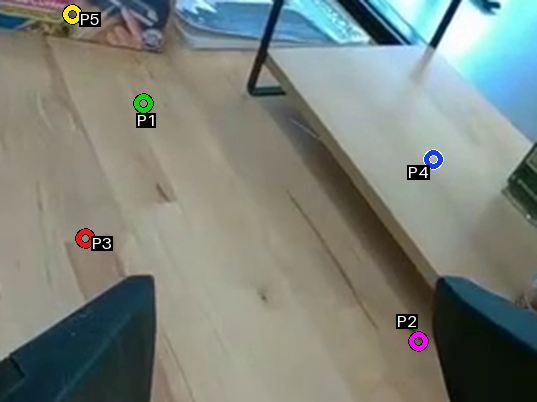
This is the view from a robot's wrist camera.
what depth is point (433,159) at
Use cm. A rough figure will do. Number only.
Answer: 50
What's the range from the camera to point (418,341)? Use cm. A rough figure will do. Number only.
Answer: 43
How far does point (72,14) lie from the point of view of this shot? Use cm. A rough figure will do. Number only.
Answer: 54
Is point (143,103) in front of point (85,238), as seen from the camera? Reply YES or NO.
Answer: NO.
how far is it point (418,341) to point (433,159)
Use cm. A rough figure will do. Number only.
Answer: 15
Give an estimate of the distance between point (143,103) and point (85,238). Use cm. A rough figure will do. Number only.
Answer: 16
